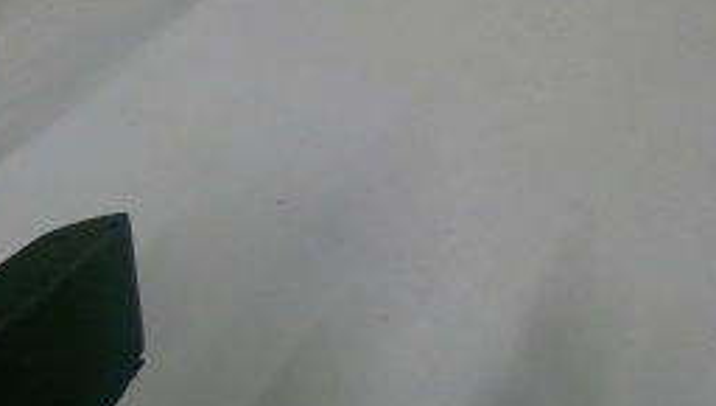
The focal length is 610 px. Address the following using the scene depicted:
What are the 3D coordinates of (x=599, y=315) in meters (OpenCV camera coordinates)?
(0.058, 0.027, 0.144)

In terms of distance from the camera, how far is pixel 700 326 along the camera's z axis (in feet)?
0.474

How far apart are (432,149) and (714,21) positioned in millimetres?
129

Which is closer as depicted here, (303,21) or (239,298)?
(239,298)

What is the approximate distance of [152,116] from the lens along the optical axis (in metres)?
0.170

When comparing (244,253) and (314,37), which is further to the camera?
(314,37)

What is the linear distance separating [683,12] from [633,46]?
1.29 inches

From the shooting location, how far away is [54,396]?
71 mm

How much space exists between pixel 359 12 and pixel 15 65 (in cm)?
10.6

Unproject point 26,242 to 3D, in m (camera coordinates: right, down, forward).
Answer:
(-0.078, 0.009, 0.145)

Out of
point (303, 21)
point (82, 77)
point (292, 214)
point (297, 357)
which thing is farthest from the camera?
point (303, 21)

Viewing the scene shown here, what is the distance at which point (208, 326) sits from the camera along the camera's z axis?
0.447 feet

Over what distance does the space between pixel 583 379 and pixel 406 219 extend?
0.056 meters

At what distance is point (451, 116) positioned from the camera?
17.8 cm

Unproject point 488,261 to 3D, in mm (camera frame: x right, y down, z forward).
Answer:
(33, 15, 151)

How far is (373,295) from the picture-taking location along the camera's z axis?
143 mm

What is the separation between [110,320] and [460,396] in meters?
0.078

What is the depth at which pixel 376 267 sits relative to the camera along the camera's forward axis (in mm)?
148

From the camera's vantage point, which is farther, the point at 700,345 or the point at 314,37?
the point at 314,37

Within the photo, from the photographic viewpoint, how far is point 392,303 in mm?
142

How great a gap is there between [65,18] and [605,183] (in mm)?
170

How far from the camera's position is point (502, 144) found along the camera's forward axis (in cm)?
17.4

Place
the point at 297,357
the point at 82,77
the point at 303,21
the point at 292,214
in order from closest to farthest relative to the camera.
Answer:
the point at 297,357, the point at 292,214, the point at 82,77, the point at 303,21
